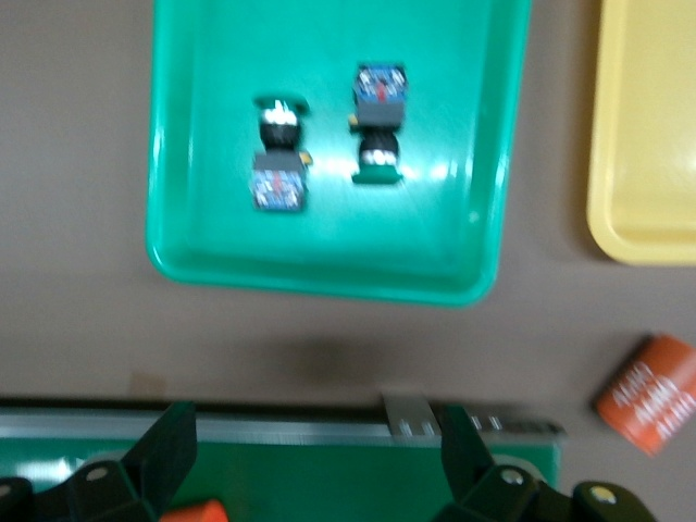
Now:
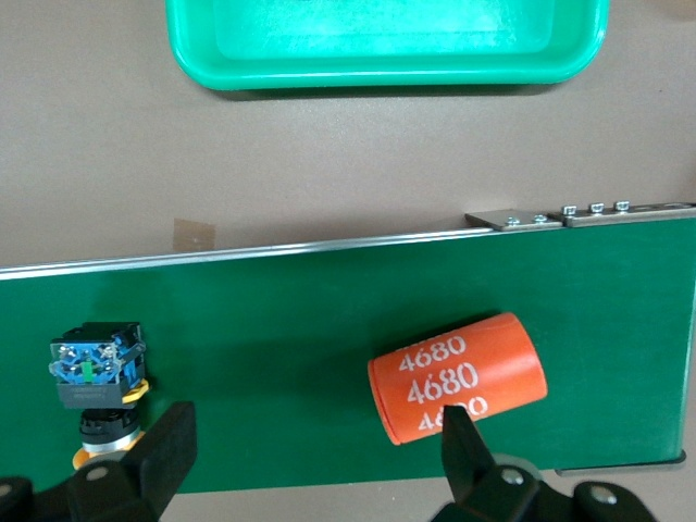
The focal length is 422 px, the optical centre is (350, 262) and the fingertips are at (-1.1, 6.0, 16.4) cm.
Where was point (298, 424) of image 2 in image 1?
out of view
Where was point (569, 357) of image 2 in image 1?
out of view
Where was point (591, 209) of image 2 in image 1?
[471, 423]
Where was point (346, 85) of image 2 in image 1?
[290, 289]
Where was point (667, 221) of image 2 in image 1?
[530, 446]
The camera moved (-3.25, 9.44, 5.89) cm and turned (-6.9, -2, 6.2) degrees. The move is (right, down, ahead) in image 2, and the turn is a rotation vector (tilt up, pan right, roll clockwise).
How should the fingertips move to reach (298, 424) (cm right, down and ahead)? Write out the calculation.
Match in image 1: out of view, so can't triangulate
Depth by eye: about 24.8 cm
Right of the camera = (x - centre x) * depth / focal length = (298 - 350) * 24.8 / 422 = -3.1 cm
Down from the camera = (y - centre y) * depth / focal length = (424 - 262) * 24.8 / 422 = 9.5 cm
From the fingertips = (right, down, depth) - fingertips = (-3.1, 9.5, 24.8) - (-1.1, 6.0, 16.4) = (-2.0, 3.5, 8.4) cm
Between the fingers? no
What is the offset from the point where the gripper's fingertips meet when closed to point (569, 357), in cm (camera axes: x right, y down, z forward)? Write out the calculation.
Match in image 1: out of view, so can't triangulate
Depth by eye: about 23.8 cm
Right of the camera = (x - centre x) * depth / focal length = (569 - 350) * 23.8 / 422 = 12.4 cm
Down from the camera = (y - centre y) * depth / focal length = (357 - 262) * 23.8 / 422 = 5.4 cm
From the fingertips = (right, down, depth) - fingertips = (12.4, 5.4, 23.8) - (-1.1, 6.0, 16.4) = (13.5, -0.6, 7.4) cm
Between the fingers? no
